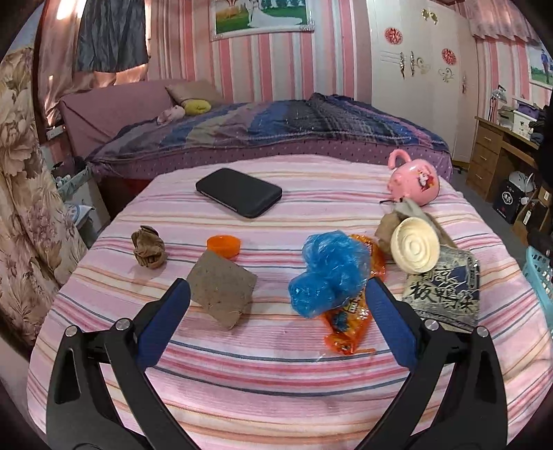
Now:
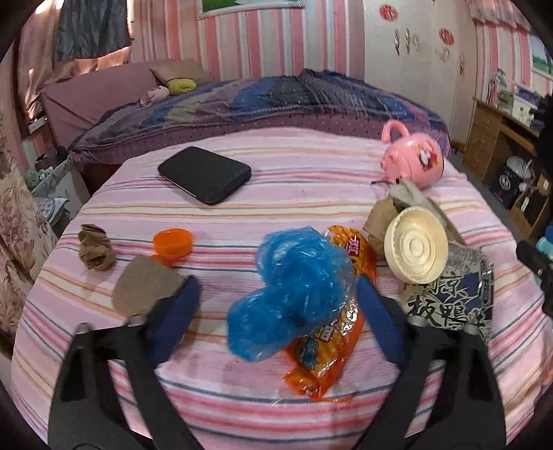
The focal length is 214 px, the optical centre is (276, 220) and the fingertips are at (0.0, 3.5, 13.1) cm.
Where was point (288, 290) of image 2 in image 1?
[330, 269]
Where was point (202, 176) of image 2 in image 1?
[240, 194]
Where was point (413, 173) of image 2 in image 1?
[414, 193]
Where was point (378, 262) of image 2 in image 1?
[387, 261]
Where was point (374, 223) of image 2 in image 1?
[383, 230]
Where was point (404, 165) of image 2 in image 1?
[407, 187]
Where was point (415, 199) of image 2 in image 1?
[414, 213]
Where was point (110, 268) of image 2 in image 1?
[161, 267]
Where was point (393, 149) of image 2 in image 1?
[398, 174]
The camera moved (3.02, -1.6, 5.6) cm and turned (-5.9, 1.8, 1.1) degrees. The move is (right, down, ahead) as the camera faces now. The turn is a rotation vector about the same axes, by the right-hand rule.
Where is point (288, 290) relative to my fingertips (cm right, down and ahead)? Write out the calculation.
Match in image 1: (330, 269)
Lens distortion: small
Without the rotation = (330, 269) rotated by (5.9, -1.8, -1.1) degrees = (323, 245)
Disparity in y = 245 - 290 = -45 px
Pixels from centre = 245 - 220 = 25 px
Depth = (focal length · move down - pixels from centre · move ahead) / disparity = (214 · (-1.6) - 25 · 5.6) / (-45) = (-342.4 - 140) / (-45) = -482.4 / (-45) = 10.7 cm
Right of the camera = (x - centre x) · depth / focal length = (288 - 276) · 10.7 / 214 = 0.6 cm
Down from the camera = (y - centre y) · depth / focal length = (290 - 220) · 10.7 / 214 = 3.5 cm
Offset = (right, down, depth) - fingertips = (0.6, 3.5, 10.7) - (0.0, 3.5, 13.1) = (0.6, 0.0, -2.4) cm
Between the fingers? yes
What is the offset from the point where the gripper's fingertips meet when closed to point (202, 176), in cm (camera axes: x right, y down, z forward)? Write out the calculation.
Match in image 1: (240, 194)
Lens distortion: too large to triangulate
Depth by eye ≈ 27.3 cm
Right of the camera ≈ -10.0 cm
Down from the camera ≈ -5.9 cm
Offset = (right, down, depth) - fingertips = (-10.0, -5.9, 27.3) - (0.0, 3.5, 13.1) = (-10.0, -9.4, 14.2) cm
Between the fingers? no
